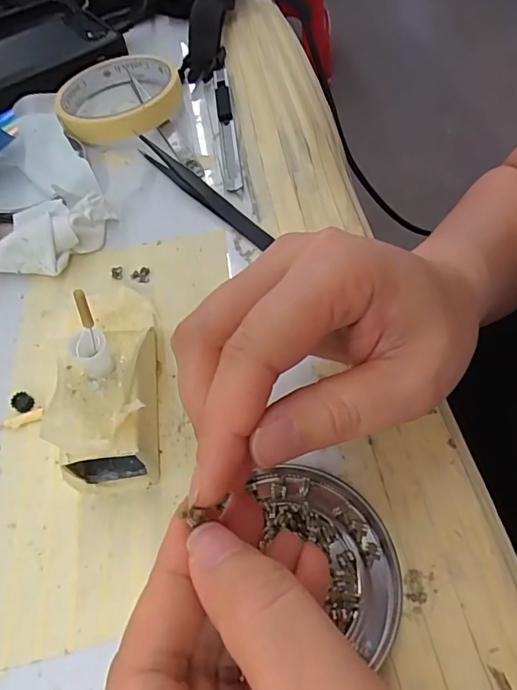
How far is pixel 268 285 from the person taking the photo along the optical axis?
147 mm

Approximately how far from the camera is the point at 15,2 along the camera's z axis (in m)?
0.423

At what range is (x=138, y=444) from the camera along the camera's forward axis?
0.181 meters

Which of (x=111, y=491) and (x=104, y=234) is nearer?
(x=111, y=491)

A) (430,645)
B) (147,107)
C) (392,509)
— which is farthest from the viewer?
(147,107)

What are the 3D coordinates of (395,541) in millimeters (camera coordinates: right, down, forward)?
(52, 74, 184)

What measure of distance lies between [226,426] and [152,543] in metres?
0.090

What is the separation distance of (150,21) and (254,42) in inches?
4.53

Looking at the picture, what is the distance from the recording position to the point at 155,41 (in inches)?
16.24

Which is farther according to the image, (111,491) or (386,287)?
(111,491)

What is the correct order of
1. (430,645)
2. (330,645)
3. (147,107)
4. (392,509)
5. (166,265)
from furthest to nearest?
(147,107) → (166,265) → (392,509) → (430,645) → (330,645)

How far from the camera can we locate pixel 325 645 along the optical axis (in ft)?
0.313

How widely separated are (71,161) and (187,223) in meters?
0.094

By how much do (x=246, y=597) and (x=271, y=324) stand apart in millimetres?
66

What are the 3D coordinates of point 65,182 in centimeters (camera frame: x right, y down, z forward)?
(-12.2, -10.3, 30.7)

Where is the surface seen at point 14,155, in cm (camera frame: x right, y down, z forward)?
(-16.2, -12.5, 32.1)

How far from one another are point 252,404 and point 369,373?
0.039m

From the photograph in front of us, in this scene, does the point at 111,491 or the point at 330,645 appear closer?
the point at 330,645

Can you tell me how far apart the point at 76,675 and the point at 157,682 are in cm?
8.6

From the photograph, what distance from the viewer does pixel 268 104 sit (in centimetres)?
33.3

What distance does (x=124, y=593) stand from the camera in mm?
181

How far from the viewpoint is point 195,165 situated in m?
0.312

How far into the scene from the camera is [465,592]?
17.3cm
